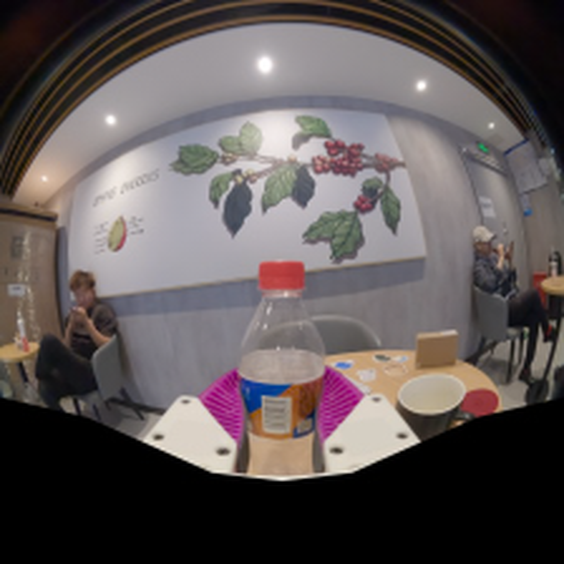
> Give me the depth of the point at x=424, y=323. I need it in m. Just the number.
1.36
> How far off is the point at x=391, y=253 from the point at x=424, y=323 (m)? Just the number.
0.60
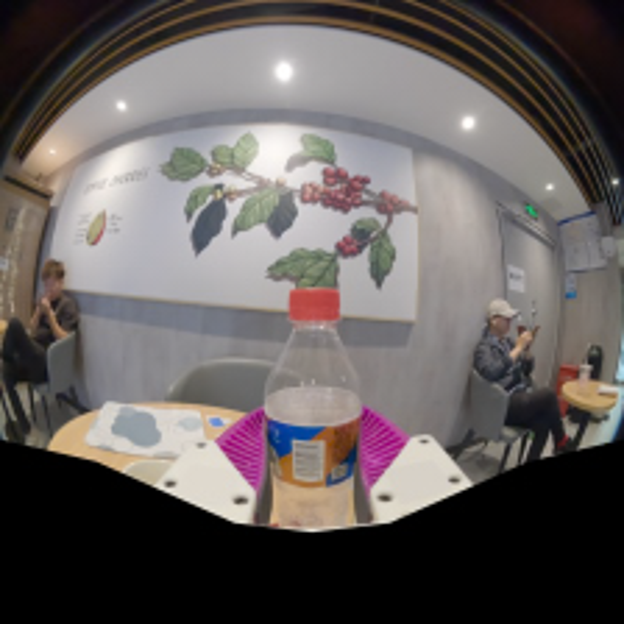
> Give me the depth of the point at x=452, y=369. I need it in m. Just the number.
1.45
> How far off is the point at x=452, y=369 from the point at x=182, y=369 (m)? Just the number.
1.75
